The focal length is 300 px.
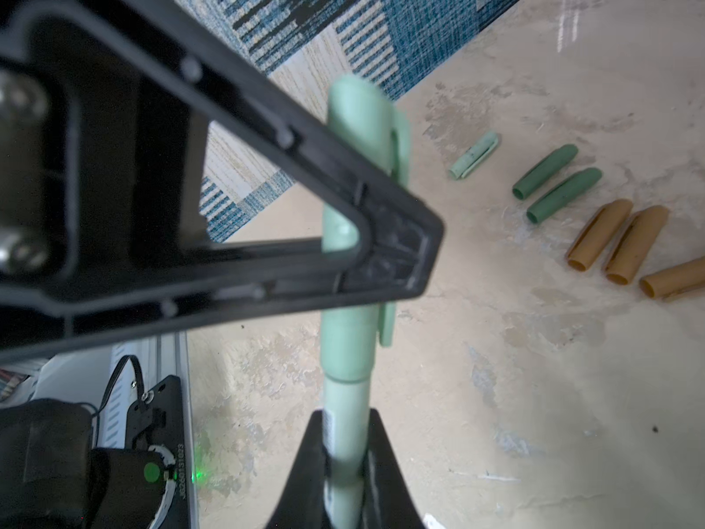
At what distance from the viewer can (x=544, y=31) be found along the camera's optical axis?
1.151ft

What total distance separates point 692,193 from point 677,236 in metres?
0.04

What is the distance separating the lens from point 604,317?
0.656 feet

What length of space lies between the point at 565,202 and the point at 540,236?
0.03m

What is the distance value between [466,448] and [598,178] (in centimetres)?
21.3

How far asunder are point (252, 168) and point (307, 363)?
0.31 m

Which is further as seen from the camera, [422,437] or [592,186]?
[592,186]

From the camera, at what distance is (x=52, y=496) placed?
17.8 centimetres

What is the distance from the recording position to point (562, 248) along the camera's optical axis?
9.06 inches

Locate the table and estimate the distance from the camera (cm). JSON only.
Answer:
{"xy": [520, 411], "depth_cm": 19.5}

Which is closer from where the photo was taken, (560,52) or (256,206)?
(560,52)

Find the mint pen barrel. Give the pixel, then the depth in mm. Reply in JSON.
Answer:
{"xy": [346, 403], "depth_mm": 67}

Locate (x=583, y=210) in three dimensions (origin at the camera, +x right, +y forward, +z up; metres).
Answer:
(0.179, 0.237, 0.039)

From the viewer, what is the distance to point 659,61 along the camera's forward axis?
26.9 cm

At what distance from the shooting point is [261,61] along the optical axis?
1.226ft

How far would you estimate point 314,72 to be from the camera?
16.04 inches

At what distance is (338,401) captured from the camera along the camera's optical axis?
6.7cm

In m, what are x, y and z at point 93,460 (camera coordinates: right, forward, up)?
(-0.208, 0.234, -0.147)

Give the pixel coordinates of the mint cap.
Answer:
[357, 118]

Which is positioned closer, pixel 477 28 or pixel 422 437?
pixel 422 437
